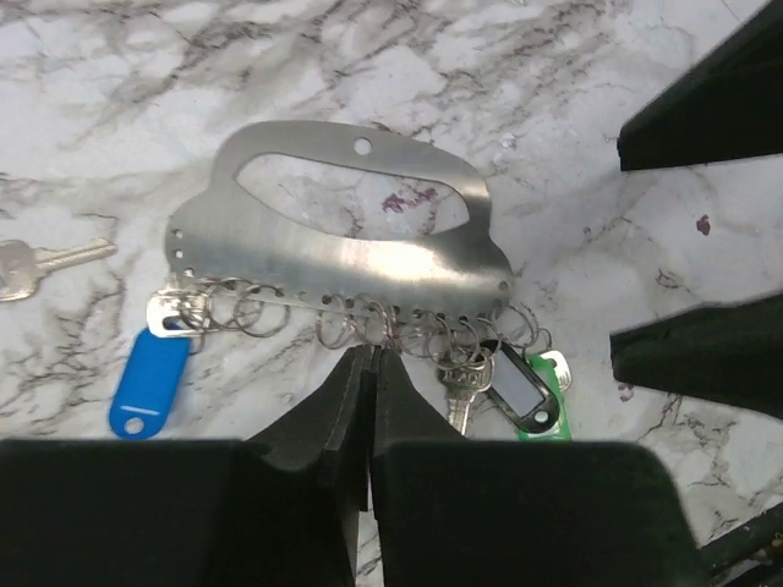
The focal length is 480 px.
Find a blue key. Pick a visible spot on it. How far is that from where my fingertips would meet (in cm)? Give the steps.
Where the fingertips would meet: pixel (373, 360), depth ≈ 14.9 cm
Blue key: pixel (142, 402), depth ≈ 18.8 cm
Ahead = object depth - fingertip depth = 18.8 - 14.9 = 3.9 cm
Right of the fingertips ≈ -9.3 cm
Down from the fingertips ≈ 2.2 cm
Straight-line distance = sqrt(ahead^2 + right^2 + down^2) = sqrt(3.9^2 + (-9.3)^2 + 2.2^2) = 10.3 cm
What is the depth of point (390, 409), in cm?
9.3
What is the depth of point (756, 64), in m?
0.112
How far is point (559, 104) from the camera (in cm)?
22.5
